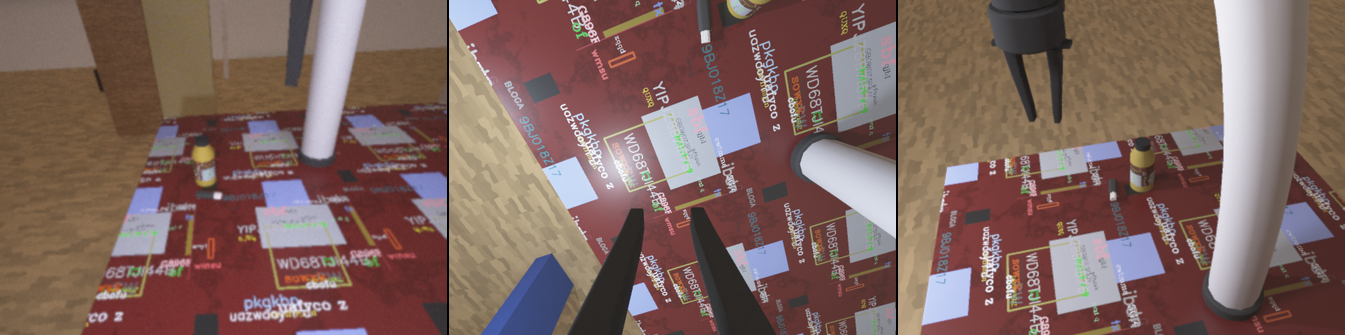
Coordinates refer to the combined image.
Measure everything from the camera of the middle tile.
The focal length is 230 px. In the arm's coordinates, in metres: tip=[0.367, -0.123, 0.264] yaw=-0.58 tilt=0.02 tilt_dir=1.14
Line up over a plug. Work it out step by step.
Plug: at (704, 20)
Where the gripper would land: (665, 127)
Gap right in the picture ≈ 0.056 m
Gap up in the picture ≈ 0.153 m
Picture right, in the arm's axes = (cos(yaw), sin(yaw)) = (cos(-0.58), sin(-0.58)) = (0.836, -0.548)
Picture up, in the arm's axes = (-sin(yaw), cos(yaw)) = (0.548, 0.836)
Move = gap right × picture right + gap up × picture up = 0.056 × (0.836, -0.548) + 0.153 × (0.548, 0.836) = (0.131, 0.097) m
Target = tip + move = (0.367, -0.123) + (0.131, 0.097) = (0.498, -0.026) m
Distance to move = √(0.131² + 0.097²) = 0.163 m
Lined up before moving (within 0.02 m)? 0.163 ≥ 0.02, so no
